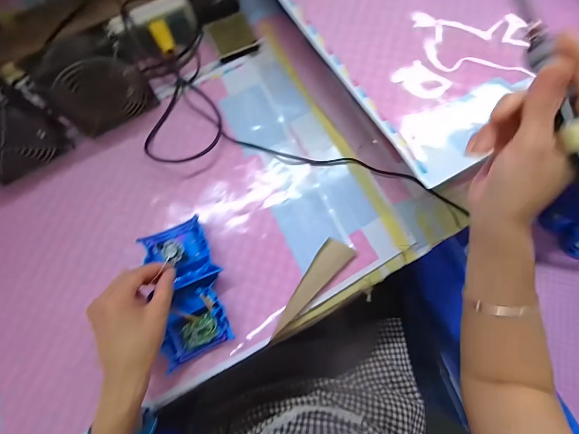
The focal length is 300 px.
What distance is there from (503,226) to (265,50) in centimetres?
42.8

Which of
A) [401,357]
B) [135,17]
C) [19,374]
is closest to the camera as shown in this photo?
[19,374]

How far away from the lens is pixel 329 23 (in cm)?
41.7

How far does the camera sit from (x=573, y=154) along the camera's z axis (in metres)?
0.206

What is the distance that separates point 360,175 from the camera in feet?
1.415

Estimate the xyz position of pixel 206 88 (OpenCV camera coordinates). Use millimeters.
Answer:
(-130, -202, 477)

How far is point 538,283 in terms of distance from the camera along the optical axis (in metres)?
0.733

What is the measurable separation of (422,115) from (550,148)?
0.183m

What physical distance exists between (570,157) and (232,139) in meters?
0.374

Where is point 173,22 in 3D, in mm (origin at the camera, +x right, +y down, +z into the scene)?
(-181, -304, 473)

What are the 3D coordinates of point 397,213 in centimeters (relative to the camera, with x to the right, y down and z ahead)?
(15.0, -0.5, 42.2)

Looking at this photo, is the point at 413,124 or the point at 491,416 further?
the point at 413,124

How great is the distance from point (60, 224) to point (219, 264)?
0.235 metres

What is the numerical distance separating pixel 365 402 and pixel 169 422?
1.346ft

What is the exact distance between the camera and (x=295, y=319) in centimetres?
37.7

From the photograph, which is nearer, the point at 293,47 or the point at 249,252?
the point at 249,252

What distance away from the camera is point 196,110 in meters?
0.462

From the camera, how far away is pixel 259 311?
386 millimetres

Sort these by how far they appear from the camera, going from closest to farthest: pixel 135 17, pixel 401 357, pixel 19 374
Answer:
pixel 19 374, pixel 135 17, pixel 401 357

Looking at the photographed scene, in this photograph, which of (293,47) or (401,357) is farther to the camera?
(401,357)

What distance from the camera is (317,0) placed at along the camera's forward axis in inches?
16.73

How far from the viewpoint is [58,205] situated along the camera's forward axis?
43.1 centimetres

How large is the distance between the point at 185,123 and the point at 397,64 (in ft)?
1.007
